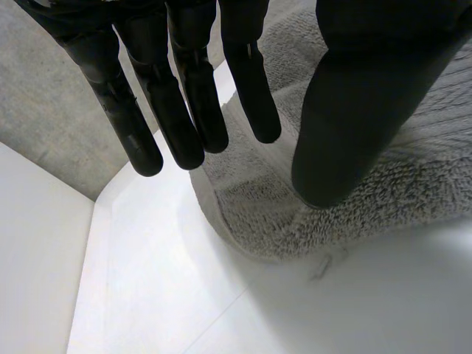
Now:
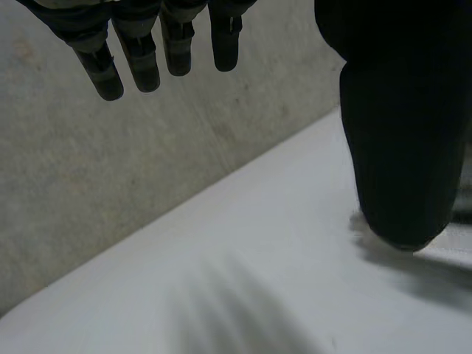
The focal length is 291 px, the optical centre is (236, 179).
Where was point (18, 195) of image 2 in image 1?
[67, 87]
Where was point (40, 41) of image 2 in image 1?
out of view
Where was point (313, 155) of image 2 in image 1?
out of view
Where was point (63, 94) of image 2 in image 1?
out of view
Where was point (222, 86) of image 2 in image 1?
out of view
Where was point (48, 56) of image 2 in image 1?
out of view
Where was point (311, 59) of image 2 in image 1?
out of view
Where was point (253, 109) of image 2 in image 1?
out of view
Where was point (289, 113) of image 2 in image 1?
out of view
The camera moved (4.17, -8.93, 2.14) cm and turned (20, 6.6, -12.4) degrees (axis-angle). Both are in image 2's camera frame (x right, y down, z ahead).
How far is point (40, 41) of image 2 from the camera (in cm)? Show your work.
In image 1: out of view, so can't triangulate
Depth ~ 53.6 cm
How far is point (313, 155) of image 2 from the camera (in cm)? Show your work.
In image 1: out of view, so can't triangulate
Depth ~ 56.3 cm
